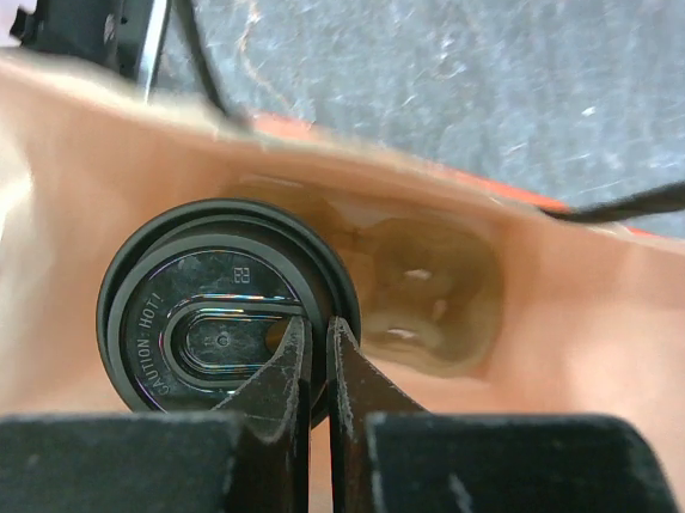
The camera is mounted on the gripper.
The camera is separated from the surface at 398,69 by 40.2 cm.
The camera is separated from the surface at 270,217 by 15.0 cm.
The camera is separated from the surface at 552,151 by 43.2 cm.
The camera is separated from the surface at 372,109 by 39.8 cm.
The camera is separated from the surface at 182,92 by 36.6 cm.
